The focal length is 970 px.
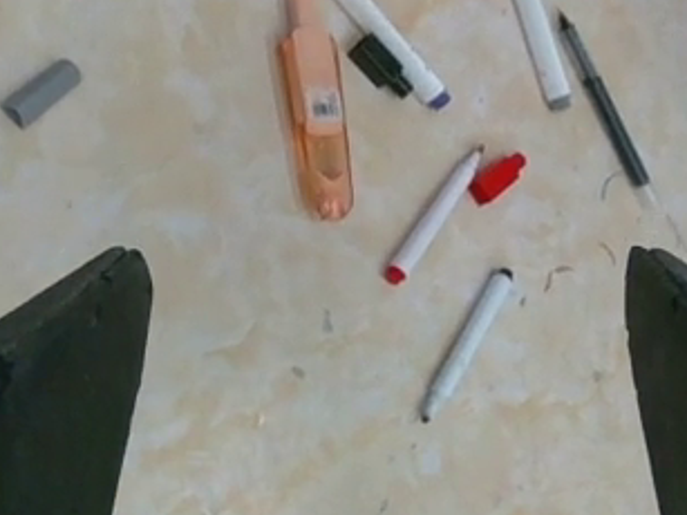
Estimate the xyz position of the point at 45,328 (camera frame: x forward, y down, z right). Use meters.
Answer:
(0.110, 0.007, -0.033)

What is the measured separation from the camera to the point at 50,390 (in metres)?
0.11

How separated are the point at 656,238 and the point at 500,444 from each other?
15.6 centimetres

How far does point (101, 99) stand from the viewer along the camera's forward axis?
38.8 cm

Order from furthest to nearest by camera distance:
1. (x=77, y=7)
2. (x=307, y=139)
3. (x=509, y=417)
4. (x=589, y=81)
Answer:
(x=589, y=81), (x=509, y=417), (x=307, y=139), (x=77, y=7)

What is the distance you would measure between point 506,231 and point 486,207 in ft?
0.05

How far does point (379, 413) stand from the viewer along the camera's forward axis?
1.408 ft

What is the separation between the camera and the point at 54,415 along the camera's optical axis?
0.11 meters

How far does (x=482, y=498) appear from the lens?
0.45 m

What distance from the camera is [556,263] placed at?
0.49 meters

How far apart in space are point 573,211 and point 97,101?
0.820ft

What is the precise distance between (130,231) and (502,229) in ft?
0.61

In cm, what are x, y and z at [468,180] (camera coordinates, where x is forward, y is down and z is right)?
(46.3, -3.8, 6.1)

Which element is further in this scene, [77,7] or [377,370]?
[377,370]

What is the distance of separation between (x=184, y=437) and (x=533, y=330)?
181mm

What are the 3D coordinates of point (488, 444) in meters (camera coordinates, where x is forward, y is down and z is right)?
(0.454, 0.084, 0.067)

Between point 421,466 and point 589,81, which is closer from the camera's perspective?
point 421,466

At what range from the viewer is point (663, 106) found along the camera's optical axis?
1.794ft

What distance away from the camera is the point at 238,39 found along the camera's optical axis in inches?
16.58

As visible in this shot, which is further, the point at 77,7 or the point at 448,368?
the point at 448,368

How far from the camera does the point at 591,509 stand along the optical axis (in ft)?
1.56

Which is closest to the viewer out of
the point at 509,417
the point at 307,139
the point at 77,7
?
the point at 77,7

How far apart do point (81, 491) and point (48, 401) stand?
0.060 feet
